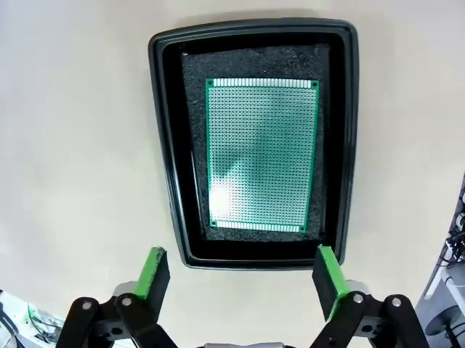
The width across the black tray seen at (166,145) works out to 135 mm.
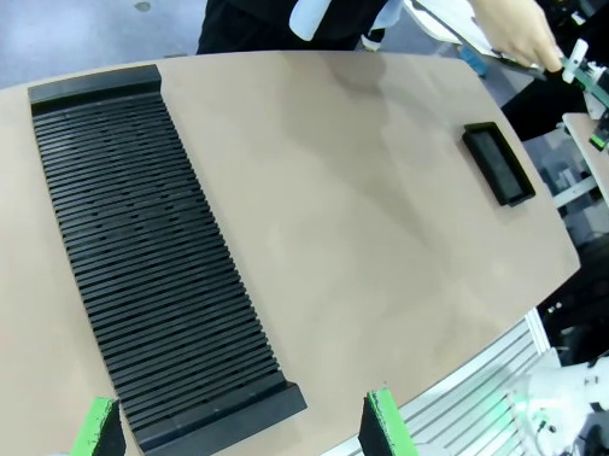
The width across the black slotted rack seen at (154,240) works out to 177 mm.
